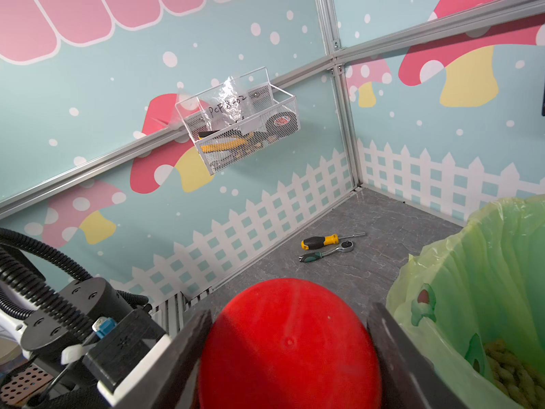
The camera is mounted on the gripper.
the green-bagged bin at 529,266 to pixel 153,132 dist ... 710 millimeters.
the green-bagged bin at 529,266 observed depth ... 247 millimeters.
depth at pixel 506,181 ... 461 millimeters.
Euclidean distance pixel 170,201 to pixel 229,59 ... 387 millimeters.
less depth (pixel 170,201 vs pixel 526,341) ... Pixel 526,341.
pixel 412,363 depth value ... 64 millimeters.
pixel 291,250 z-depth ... 709 millimeters.
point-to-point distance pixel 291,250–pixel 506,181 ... 536 millimeters.
